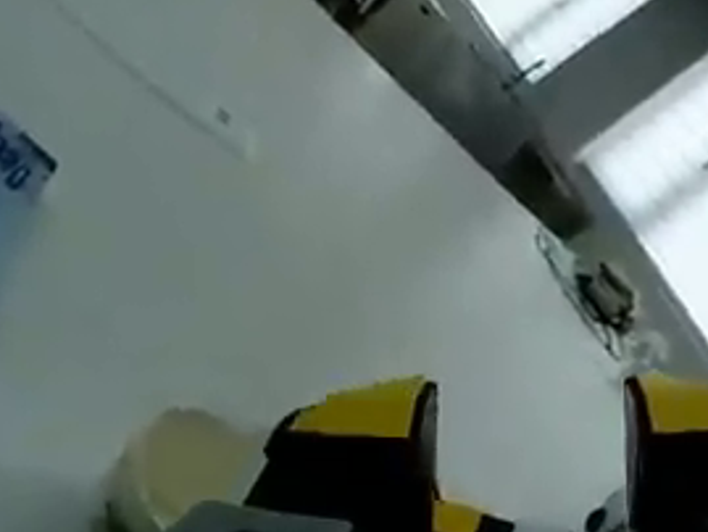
Prompt: Which of these two is further from the camera: point (x=685, y=277), point (x=393, y=135)?
Response: point (x=685, y=277)

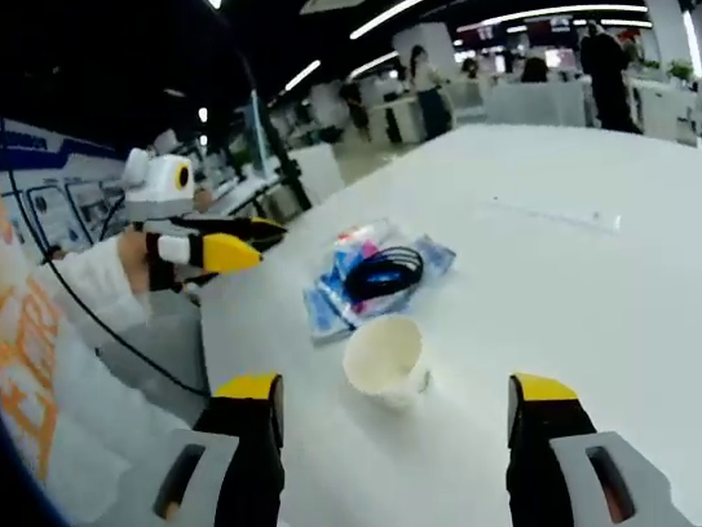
Prompt: Which of these two is further from the camera: the strip @ (x=563, y=215), the cup @ (x=384, y=358)?
Response: the strip

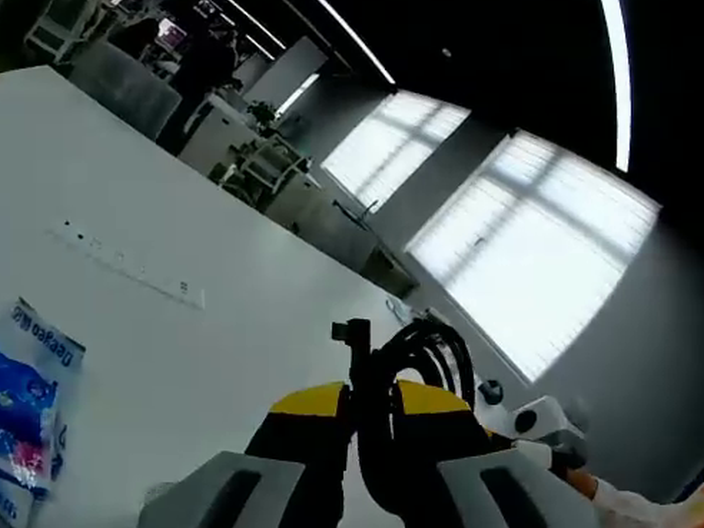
Prompt: Which of these two is further from the camera: point (x=528, y=487), point (x=550, y=284)?
Response: point (x=550, y=284)

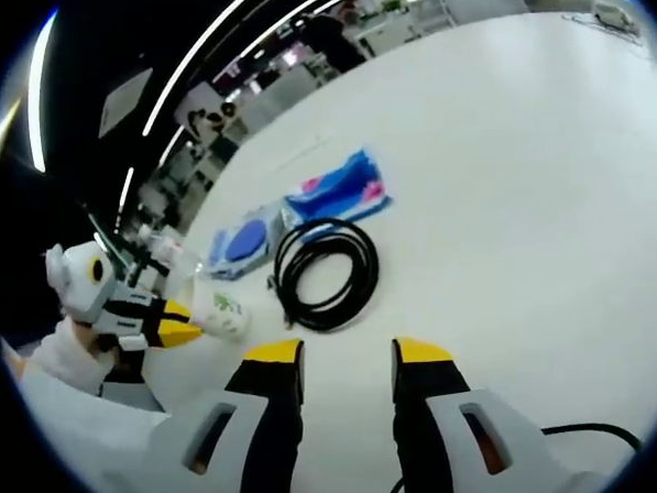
Prompt: Which of these two is further from the camera: point (x=230, y=134), the cup @ (x=221, y=314)?
Response: point (x=230, y=134)

